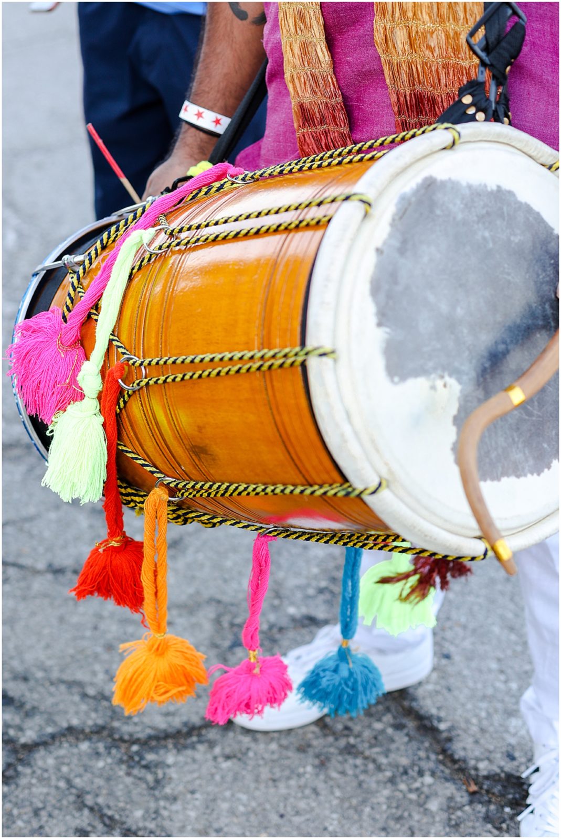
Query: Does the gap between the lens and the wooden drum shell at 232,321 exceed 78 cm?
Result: yes
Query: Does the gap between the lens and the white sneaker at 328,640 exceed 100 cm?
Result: yes
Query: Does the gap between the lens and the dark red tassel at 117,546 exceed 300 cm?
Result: no
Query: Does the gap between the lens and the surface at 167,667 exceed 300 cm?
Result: no
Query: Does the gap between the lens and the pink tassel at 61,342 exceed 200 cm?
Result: no
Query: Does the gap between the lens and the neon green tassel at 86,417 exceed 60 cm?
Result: yes
